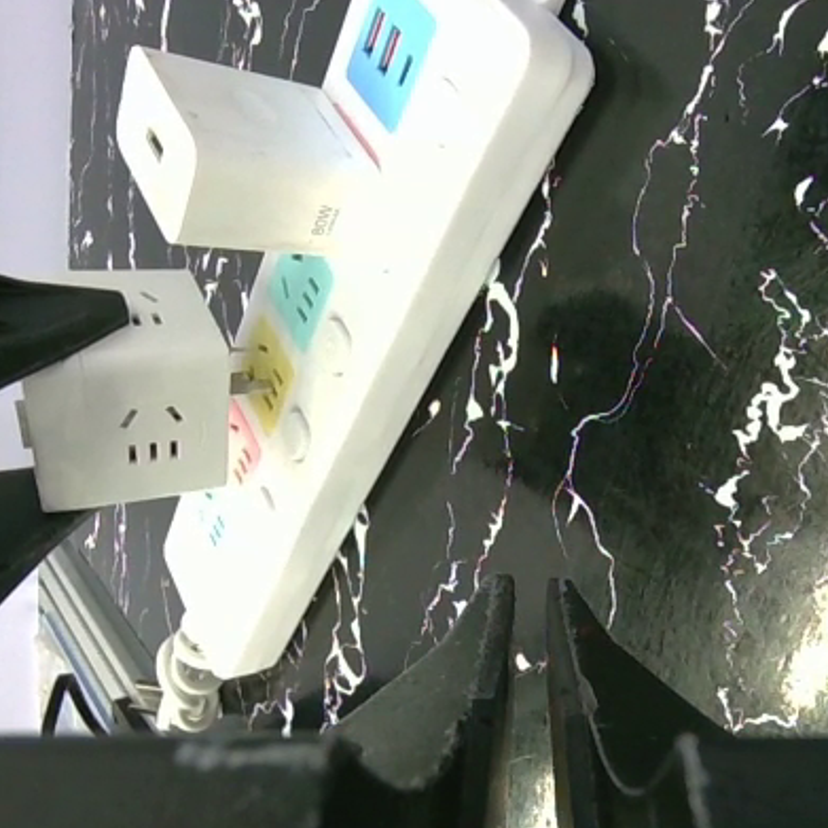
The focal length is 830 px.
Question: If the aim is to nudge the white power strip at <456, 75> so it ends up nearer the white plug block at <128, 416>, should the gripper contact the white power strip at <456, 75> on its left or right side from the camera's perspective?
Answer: right

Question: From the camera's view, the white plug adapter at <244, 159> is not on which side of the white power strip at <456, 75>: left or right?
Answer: right

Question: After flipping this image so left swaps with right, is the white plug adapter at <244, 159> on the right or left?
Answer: right

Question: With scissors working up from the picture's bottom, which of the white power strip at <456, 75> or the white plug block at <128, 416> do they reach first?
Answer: the white plug block

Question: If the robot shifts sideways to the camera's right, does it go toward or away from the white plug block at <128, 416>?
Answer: away from

